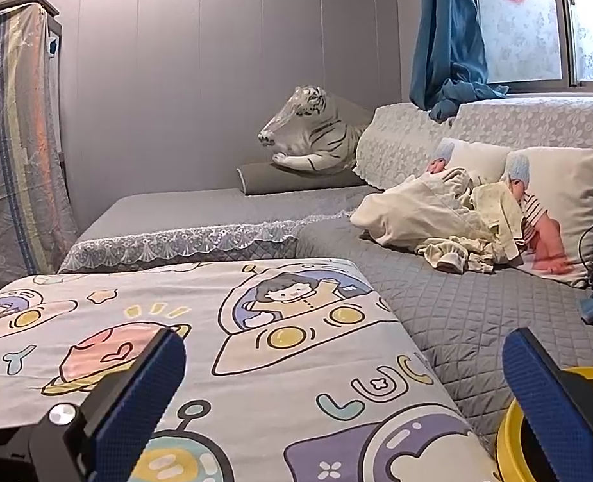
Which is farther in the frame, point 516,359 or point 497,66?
point 497,66

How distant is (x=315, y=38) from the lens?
229.6 centimetres

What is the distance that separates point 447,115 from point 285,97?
1.09 m

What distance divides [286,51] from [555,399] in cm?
252.6

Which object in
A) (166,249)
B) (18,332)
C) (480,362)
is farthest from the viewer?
(166,249)

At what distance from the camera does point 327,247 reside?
1243 millimetres

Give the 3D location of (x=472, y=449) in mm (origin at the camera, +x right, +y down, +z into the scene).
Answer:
(137, 174, 266)

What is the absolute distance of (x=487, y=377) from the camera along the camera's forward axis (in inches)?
22.06

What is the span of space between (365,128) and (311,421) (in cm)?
223.4

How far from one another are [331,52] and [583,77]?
157.0cm

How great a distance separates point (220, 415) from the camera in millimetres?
337

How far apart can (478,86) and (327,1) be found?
1290 millimetres

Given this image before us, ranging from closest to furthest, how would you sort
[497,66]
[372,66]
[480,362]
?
1. [480,362]
2. [497,66]
3. [372,66]

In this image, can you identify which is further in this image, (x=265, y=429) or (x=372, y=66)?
(x=372, y=66)

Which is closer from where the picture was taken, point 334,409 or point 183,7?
point 334,409

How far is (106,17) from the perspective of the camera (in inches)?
76.05

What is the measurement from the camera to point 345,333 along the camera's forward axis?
45.9 cm

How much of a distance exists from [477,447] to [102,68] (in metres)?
2.51

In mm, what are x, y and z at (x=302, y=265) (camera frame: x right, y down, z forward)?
(10, 41, 679)

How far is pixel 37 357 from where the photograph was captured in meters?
0.41

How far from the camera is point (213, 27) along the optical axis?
212.7cm

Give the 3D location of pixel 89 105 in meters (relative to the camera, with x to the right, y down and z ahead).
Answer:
(-1.287, -0.791, 2.063)

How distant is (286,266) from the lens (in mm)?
668
